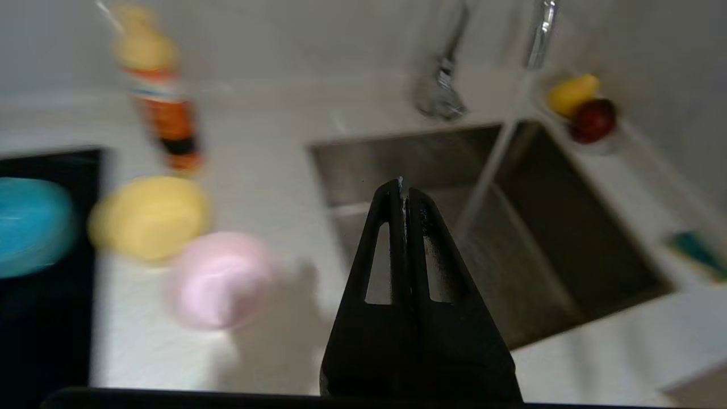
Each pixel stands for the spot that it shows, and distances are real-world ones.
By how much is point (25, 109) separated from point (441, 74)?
66.6 cm

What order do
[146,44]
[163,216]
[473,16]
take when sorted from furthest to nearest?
[473,16] > [163,216] > [146,44]

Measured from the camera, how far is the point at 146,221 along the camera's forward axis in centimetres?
49.7

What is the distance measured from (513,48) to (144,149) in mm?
686

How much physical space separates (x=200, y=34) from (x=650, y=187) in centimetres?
80.3

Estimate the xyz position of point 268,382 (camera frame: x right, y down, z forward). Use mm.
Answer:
(-108, 195, 411)

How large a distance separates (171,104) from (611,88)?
792 mm

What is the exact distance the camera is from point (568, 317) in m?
0.706

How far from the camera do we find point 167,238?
487mm

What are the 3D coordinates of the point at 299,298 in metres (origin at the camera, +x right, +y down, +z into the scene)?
(-0.084, 0.115, 0.472)

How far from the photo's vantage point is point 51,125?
0.556 metres

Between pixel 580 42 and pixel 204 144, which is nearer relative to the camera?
pixel 204 144

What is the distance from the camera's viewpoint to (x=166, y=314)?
0.437 metres

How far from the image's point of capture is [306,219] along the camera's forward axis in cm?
53.9

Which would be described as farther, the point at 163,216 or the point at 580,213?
the point at 580,213

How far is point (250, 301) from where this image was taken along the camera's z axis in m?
0.458

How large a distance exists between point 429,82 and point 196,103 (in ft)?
1.366

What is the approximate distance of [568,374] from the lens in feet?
1.526

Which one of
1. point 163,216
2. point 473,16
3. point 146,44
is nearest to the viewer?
point 146,44

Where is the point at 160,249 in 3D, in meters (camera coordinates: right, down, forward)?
(-0.265, 0.054, 0.477)

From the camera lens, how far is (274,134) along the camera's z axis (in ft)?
2.029

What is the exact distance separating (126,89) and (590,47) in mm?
881

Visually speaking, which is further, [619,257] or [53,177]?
[619,257]
